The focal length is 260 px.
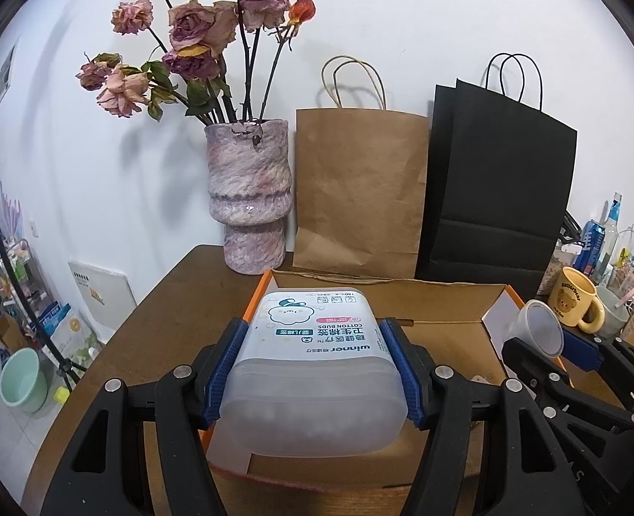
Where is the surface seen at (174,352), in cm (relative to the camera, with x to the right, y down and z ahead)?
(-17.0, 11.3, 25.7)

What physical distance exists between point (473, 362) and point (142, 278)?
0.79 metres

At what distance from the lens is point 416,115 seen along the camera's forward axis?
1.006 feet

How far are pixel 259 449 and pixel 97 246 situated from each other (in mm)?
855

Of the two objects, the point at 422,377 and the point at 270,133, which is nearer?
the point at 422,377

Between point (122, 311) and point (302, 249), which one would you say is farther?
point (122, 311)

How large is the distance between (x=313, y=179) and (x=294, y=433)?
1.171 feet

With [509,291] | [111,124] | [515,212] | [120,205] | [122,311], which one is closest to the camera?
[509,291]

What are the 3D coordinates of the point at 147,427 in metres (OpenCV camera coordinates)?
(-0.164, 0.167, 0.166)

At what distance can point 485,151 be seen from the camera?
266 millimetres

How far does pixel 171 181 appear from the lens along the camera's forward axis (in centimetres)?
45.8

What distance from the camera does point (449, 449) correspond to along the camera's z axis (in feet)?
0.14

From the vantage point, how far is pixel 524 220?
0.29 meters

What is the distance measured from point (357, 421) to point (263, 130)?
0.32m

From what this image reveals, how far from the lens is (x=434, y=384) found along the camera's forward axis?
6.8 cm

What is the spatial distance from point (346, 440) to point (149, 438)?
218 millimetres

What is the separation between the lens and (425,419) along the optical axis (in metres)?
0.06

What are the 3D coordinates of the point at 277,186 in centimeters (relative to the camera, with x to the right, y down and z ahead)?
(-5.5, -9.9, 34.2)

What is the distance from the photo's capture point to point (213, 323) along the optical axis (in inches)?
12.10

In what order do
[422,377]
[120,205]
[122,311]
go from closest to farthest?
[422,377] → [120,205] → [122,311]

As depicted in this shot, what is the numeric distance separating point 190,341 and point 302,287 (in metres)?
0.16

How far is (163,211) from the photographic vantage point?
19.49 inches
